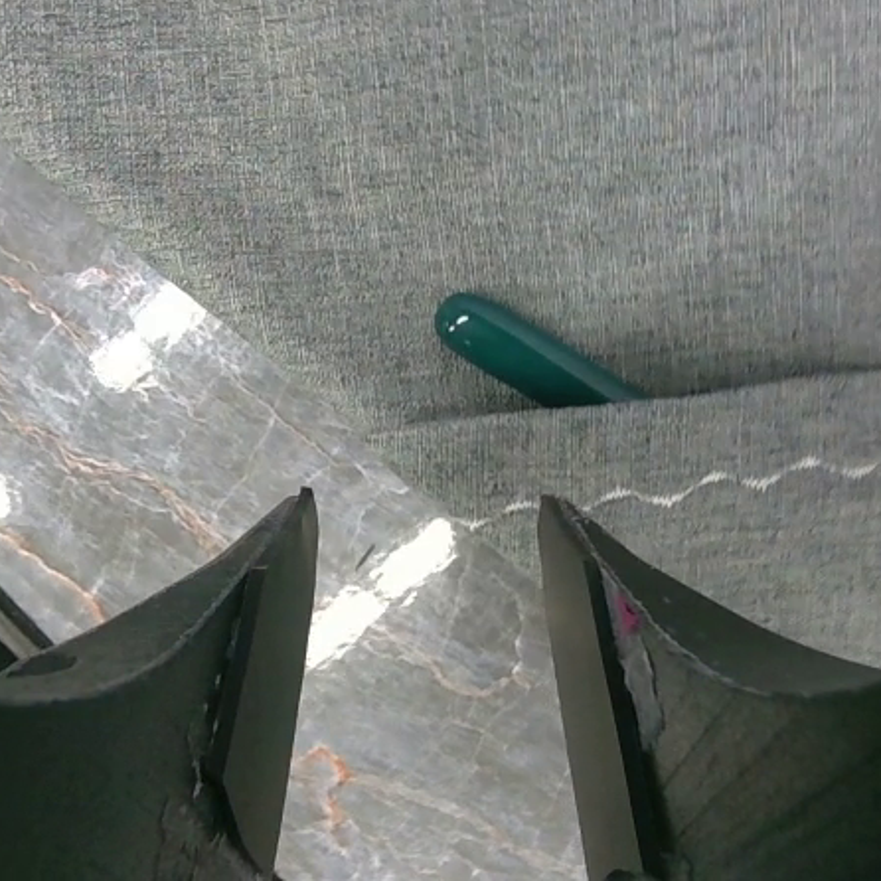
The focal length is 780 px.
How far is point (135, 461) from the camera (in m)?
0.211
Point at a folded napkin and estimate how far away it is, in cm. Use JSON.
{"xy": [698, 131], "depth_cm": 18.0}
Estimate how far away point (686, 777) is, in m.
0.066
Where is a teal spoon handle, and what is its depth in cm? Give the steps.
Pixel: (530, 352)
Edge pixels: (520, 392), (554, 336)
Apparent size = sqrt((554 - 520)**2 + (392 - 336)**2) = 66 px
Actual size ~ 1.6 cm
Depth = focal length * actual size / apparent size = 780 * 1.6 / 66 = 18.9 cm
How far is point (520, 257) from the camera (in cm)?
18.9
